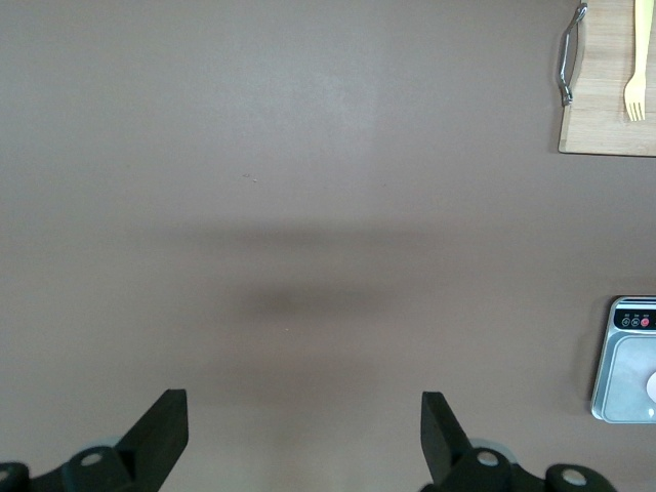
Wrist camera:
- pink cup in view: No.
